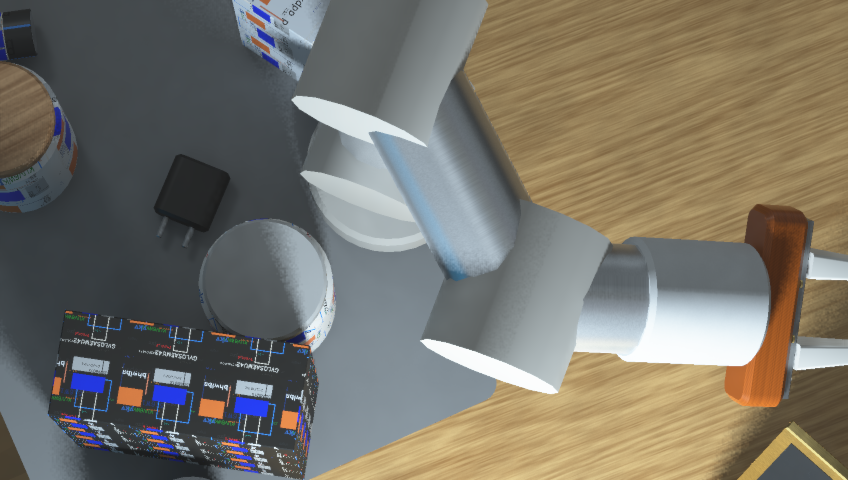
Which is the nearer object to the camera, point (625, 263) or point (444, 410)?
point (625, 263)

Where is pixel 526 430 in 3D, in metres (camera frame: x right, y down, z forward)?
(0.070, 0.130, 2.250)

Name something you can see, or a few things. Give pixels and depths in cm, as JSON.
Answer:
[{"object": "jar", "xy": [268, 284], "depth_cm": 215.4}, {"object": "charger", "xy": [190, 195], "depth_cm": 225.7}]

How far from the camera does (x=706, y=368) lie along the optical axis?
2258mm

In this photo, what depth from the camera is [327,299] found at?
217.0 centimetres

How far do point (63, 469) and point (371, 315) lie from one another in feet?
0.77

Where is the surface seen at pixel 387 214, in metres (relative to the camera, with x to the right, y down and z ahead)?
(-0.024, -0.017, 2.154)

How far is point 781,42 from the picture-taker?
7.528 feet

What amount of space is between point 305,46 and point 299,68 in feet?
0.29

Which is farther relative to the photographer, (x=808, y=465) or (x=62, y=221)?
(x=62, y=221)

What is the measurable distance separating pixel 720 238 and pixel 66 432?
0.47m

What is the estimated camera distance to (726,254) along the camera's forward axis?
6.411 feet

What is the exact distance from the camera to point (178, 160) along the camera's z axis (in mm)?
2262

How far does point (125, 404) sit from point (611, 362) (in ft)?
1.24

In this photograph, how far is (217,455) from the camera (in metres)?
2.15

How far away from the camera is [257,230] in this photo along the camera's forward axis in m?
2.16

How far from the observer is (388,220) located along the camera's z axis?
7.340 ft

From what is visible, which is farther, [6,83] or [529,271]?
[6,83]
